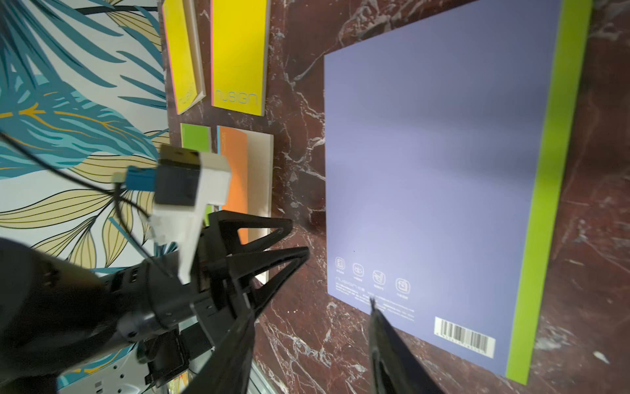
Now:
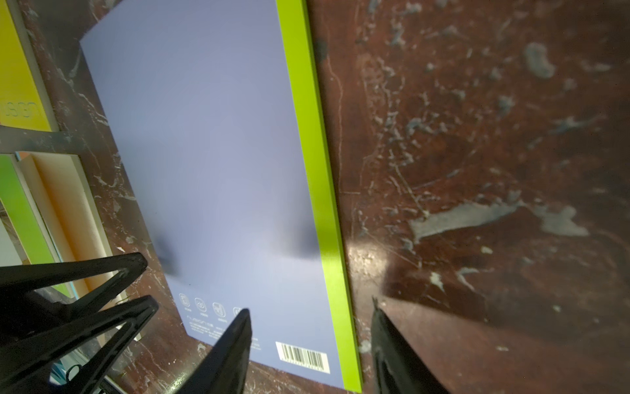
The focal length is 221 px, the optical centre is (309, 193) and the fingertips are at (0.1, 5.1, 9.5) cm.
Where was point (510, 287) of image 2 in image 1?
out of view
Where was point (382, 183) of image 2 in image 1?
[621, 200]
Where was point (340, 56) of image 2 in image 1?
[606, 92]
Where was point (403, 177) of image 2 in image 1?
out of view
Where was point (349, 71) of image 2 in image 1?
[613, 104]
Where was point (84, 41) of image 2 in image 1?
[328, 57]
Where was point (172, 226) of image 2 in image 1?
[351, 205]
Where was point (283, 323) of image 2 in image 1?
[451, 303]
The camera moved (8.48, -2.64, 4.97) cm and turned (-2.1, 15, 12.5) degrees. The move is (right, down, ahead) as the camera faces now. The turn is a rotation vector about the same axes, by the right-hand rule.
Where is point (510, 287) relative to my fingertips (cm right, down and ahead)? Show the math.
In image 1: out of view, so can't triangulate
Estimated depth: about 8.2 cm
Right of the camera: about 7.4 cm
Down from the camera: about 3.3 cm
From the fingertips = (right, down, depth) - fingertips = (7.4, 3.3, 8.2) - (0.1, 5.1, 9.5) = (7.3, -1.8, -1.3) cm
Between the fingers? no
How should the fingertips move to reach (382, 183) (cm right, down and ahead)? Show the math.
In image 1: (621, 200)
Lens distortion: small
Corrected for the turn = (621, 200) rotated by (2.1, -15, -12.5) degrees = (489, 145)
Disparity in x = 489 - 382 = 107 px
Pixels from centre = 489 - 309 = 180 px
Depth = (focal length * move right - pixels from centre * move ahead) / disparity = (221 * 8.48 - 180 * 4.97) / 107 = (1874.08 - 894.6) / 107 = 979.48 / 107 = 9.2 cm
Right of the camera = (x - centre x) * depth / focal length = (382 - 309) * 9.2 / 221 = 3.0 cm
Down from the camera = (y - centre y) * depth / focal length = (183 - 193) * 9.2 / 221 = -0.4 cm
From the fingertips = (right, down, depth) - fingertips = (3.0, -0.4, 9.2) - (0.1, 5.1, 9.5) = (2.9, -5.5, -0.3) cm
Between the fingers? no
